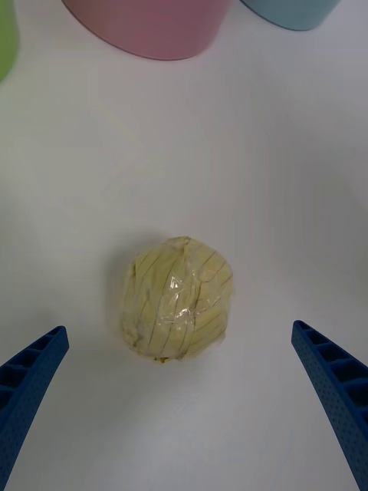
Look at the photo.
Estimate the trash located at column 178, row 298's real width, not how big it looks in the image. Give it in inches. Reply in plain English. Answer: Roughly 2.3 inches.
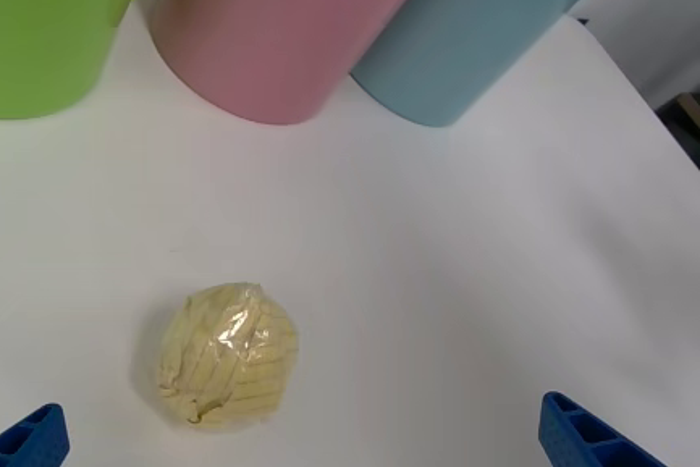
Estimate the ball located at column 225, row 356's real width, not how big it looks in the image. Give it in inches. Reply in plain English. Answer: Roughly 2.5 inches.
